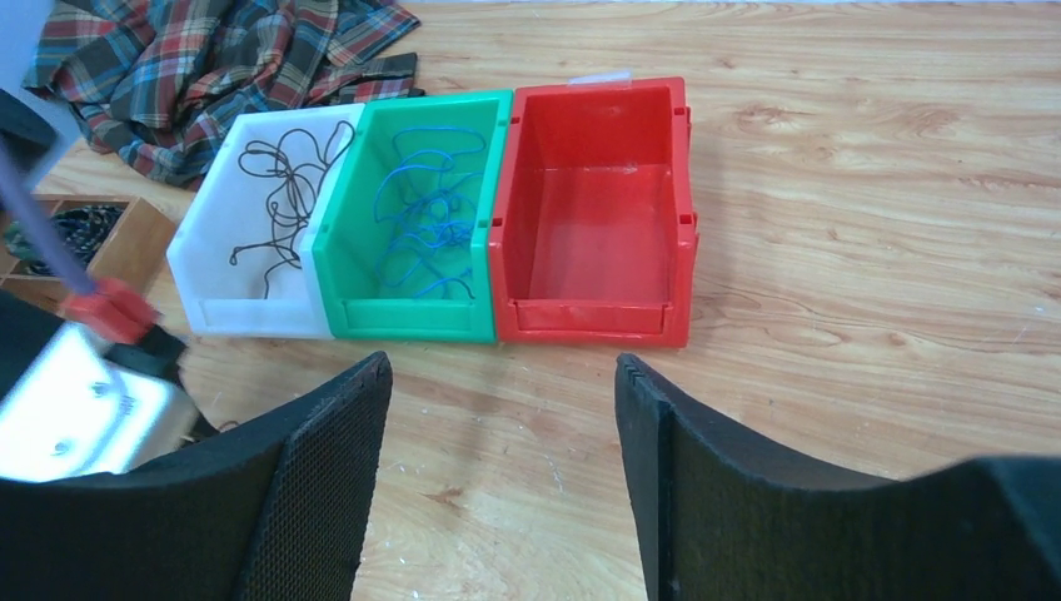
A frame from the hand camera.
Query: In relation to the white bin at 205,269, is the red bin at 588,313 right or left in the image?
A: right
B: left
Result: A
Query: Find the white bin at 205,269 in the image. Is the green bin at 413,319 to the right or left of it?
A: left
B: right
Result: B
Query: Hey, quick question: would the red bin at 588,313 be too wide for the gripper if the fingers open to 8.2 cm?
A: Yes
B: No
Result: A
